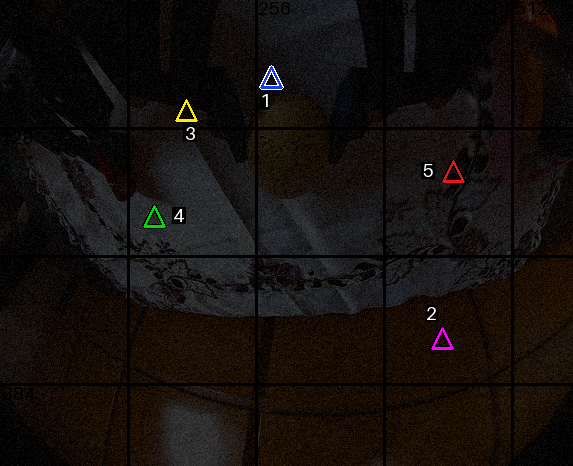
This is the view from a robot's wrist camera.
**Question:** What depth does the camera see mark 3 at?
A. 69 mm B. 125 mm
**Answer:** A.

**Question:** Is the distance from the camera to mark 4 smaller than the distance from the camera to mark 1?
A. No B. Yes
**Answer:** A.

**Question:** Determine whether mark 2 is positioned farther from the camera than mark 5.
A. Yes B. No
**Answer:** A.

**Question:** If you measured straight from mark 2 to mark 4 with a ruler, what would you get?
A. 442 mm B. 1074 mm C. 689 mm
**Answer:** A.

